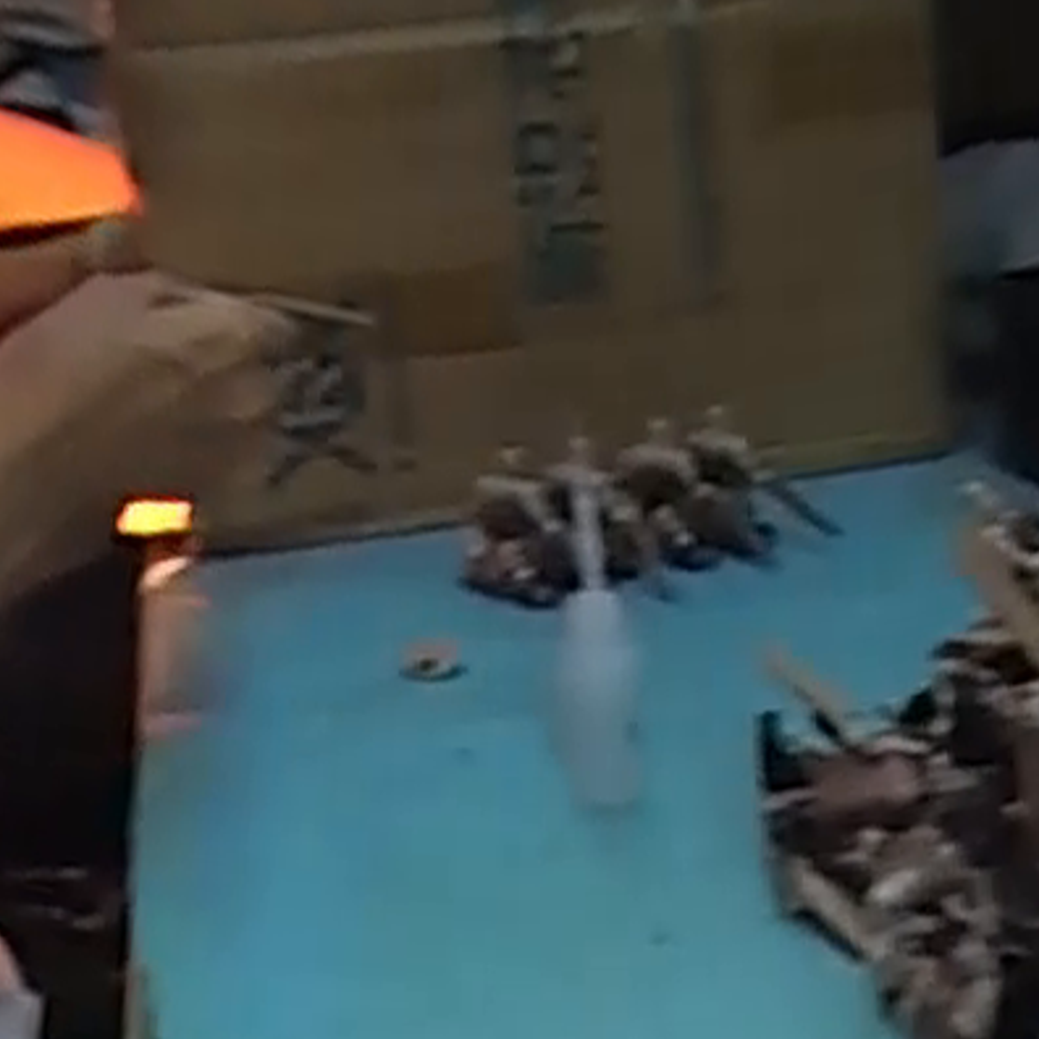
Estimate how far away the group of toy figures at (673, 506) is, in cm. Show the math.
Edges: (461, 581), (818, 508)
Real span: about 15.4 cm
Span in the image = sqrt((818 - 461)^2 + (581 - 508)^2) = 364 px
Focal length: about 1900 px
Distance = focal length * real span / span in the image = 1900 * 15.4 / 364 = 80.4 cm
